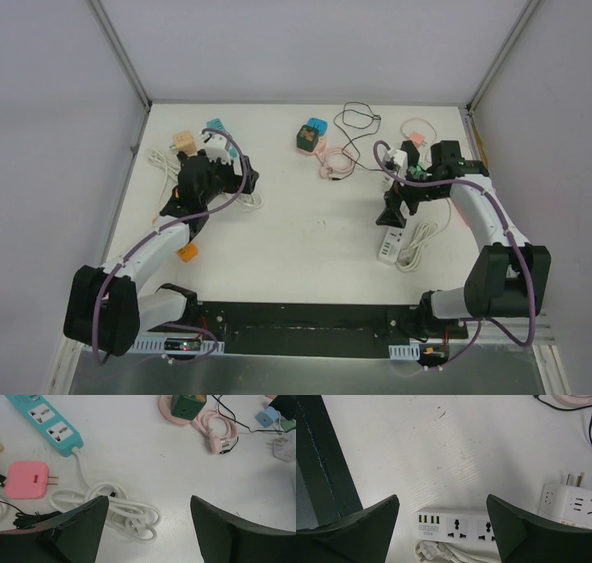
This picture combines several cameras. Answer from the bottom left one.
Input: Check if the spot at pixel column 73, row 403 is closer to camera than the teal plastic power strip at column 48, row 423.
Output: no
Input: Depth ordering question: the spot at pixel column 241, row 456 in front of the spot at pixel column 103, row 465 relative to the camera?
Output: no
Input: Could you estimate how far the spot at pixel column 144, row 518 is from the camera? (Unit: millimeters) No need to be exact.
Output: 274 mm
